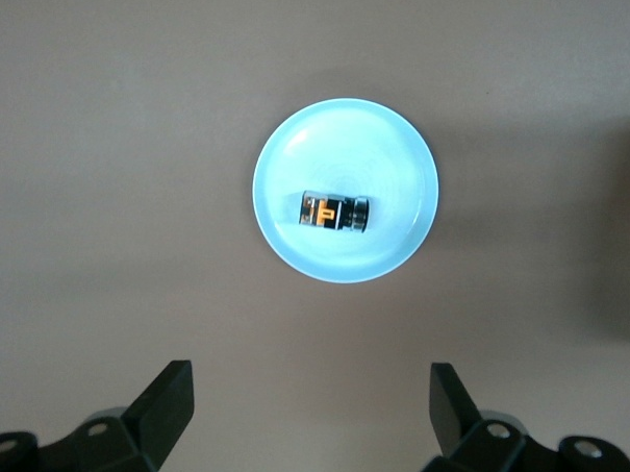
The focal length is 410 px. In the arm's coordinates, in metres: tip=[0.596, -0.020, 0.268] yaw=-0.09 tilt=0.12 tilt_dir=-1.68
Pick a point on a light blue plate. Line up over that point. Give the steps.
Light blue plate: at (350, 148)
Going straight down, the gripper lands at: (327, 237)
Error right in the picture ≈ 0.025 m
Error up in the picture ≈ 0.092 m
Picture right, in the arm's axes = (cos(yaw), sin(yaw)) = (cos(-0.09), sin(-0.09)) = (0.996, -0.090)
Picture up, in the arm's axes = (-sin(yaw), cos(yaw)) = (0.090, 0.996)
Move = error right · picture right + error up · picture up = 0.025 · (0.996, -0.090) + 0.092 · (0.090, 0.996) = (0.033, 0.089) m
Target = tip + move = (0.596, -0.020) + (0.033, 0.089) = (0.629, 0.069) m
Length of the move = √(0.033² + 0.089²) = 0.095 m
Lined up already (within 0.02 m)? 0.095 ≥ 0.02, so no
